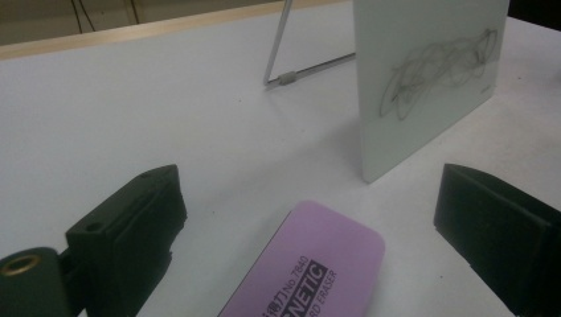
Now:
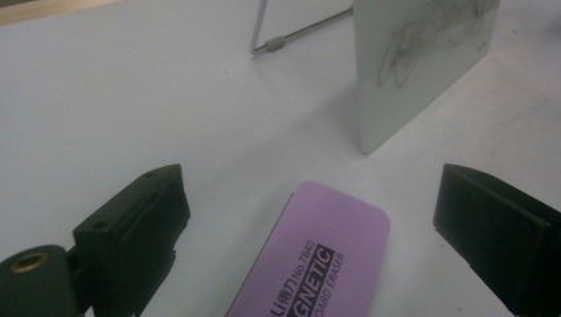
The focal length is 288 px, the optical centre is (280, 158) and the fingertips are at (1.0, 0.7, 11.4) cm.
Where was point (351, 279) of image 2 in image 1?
[342, 297]
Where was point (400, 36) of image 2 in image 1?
[401, 72]
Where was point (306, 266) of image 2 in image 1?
[298, 280]
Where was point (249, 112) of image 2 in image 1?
[257, 138]
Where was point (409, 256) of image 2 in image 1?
[406, 285]
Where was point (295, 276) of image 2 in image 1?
[286, 289]
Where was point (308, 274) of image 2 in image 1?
[299, 288]
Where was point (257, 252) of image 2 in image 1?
[251, 264]
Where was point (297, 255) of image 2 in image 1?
[289, 269]
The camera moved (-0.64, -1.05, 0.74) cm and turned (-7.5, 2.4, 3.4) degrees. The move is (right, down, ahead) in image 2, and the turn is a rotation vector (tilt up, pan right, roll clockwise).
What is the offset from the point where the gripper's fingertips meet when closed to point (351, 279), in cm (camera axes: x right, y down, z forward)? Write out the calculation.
Same point in image 1: (342, 297)
Lens distortion: small
Corrected for the turn = (342, 297) rotated by (7.5, -2.4, -3.4) degrees = (333, 249)
Parallax in y = 249 - 279 = -30 px
Pixels from centre = 249 - 158 = 91 px
Depth = (focal length * move down - pixels from centre * move ahead) / parallax = (288 * (-1.05) - 91 * 0.74) / (-30) = (-302.4 - 67.34) / (-30) = -369.74 / (-30) = 12.3 cm
Right of the camera = (x - centre x) * depth / focal length = (351 - 280) * 12.3 / 288 = 3.0 cm
Down from the camera = (y - centre y) * depth / focal length = (279 - 158) * 12.3 / 288 = 5.2 cm
From the fingertips = (right, down, depth) - fingertips = (3.0, 5.2, 12.3) - (1.0, 0.7, 11.4) = (2.0, 4.5, 0.9) cm
Would the fingertips close on that exact spot? no
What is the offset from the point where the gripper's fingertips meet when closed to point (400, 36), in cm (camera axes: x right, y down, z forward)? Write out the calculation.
Same point in image 1: (401, 72)
Lens distortion: small
Corrected for the turn = (401, 72) rotated by (7.5, -2.4, -3.4) degrees = (386, 24)
Parallax in x = 386 - 400 = -14 px
Pixels from centre = 386 - 280 = 106 px
Depth = (focal length * move right - pixels from centre * move ahead) / parallax = (288 * (-0.64) - 106 * 0.74) / (-14) = (-184.32 - 78.44) / (-14) = -262.76 / (-14) = 18.8 cm
Right of the camera = (x - centre x) * depth / focal length = (400 - 280) * 18.8 / 288 = 7.8 cm
Down from the camera = (y - centre y) * depth / focal length = (36 - 158) * 18.8 / 288 = -8.0 cm
From the fingertips = (right, down, depth) - fingertips = (7.8, -8.0, 18.8) - (1.0, 0.7, 11.4) = (6.8, -8.7, 7.4) cm
Would the fingertips close on that exact spot? no
